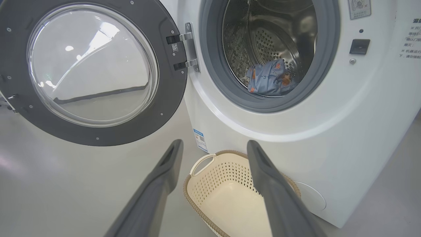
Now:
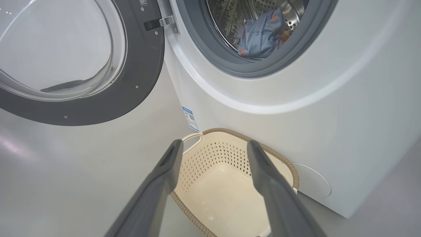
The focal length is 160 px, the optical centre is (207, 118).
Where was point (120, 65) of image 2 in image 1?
[152, 96]
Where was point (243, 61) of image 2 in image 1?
[254, 99]
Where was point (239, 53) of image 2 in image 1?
[249, 90]
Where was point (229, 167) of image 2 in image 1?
[236, 184]
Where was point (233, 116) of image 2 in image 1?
[244, 141]
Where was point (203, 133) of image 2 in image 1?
[216, 154]
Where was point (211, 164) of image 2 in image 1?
[221, 182]
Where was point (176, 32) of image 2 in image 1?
[197, 71]
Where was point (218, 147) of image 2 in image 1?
[227, 166]
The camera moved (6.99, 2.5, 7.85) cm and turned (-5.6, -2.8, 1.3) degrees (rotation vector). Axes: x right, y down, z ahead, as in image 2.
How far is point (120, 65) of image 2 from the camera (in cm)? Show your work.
Same point in image 1: (152, 96)
Lens distortion: small
Corrected for the turn = (152, 96) rotated by (5.6, 2.8, -1.3) degrees = (159, 81)
Shift in x = 159 - 120 = 39 px
Pixels from centre = 159 - 207 = -48 px
Depth = (focal length * move right - pixels from centre * move ahead) / shift = (160 * 6.99 - (-48) * 7.85) / 39 = (1118.4 - (-376.8)) / 39 = 1495.2 / 39 = 38.3 cm
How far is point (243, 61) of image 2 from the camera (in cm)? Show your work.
Same point in image 1: (254, 99)
Lens distortion: small
Corrected for the turn = (254, 99) rotated by (5.6, 2.8, -1.3) degrees = (263, 81)
Shift in x = 263 - 243 = 20 px
Pixels from centre = 263 - 207 = 56 px
Depth = (focal length * move right - pixels from centre * move ahead) / shift = (160 * 6.99 - 56 * 7.85) / 20 = (1118.4 - 439.6) / 20 = 678.8 / 20 = 33.9 cm
